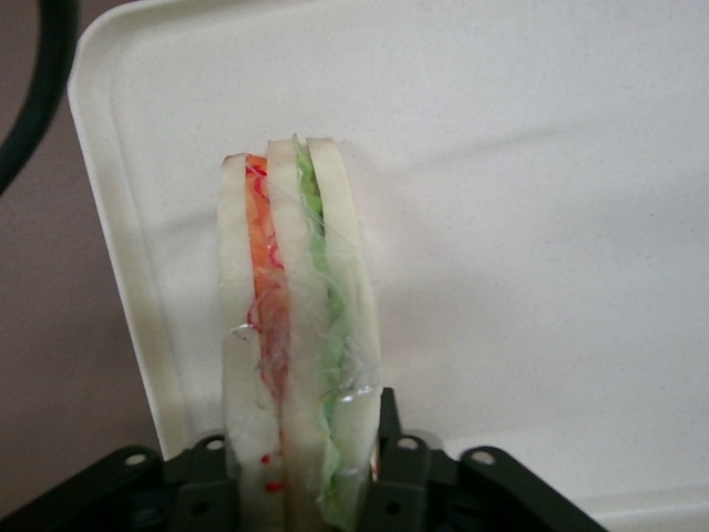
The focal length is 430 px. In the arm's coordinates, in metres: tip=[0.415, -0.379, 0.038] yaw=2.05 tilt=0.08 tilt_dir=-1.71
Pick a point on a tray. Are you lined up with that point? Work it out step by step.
Tray: at (523, 141)
Spot straight below the gripper: (325, 409)
Gap right in the image: about 0.080 m
Gap up in the image: about 0.104 m
Image right, in the arm's axes = (cos(yaw), sin(yaw)) = (cos(2.05), sin(2.05)) = (-0.461, 0.887)
Image up, in the arm's axes = (-sin(yaw), cos(yaw)) = (-0.887, -0.461)
Move = gap right * image right + gap up * image up = 0.080 * (-0.461, 0.887) + 0.104 * (-0.887, -0.461) = (-0.129, 0.023) m
Target = tip + move = (0.415, -0.379) + (-0.129, 0.023) = (0.286, -0.356) m
Length of the move = sqrt((-0.129)^2 + 0.023^2) = 0.131 m
Lined up (within 0.02 m)? 0.131 >= 0.02, so no
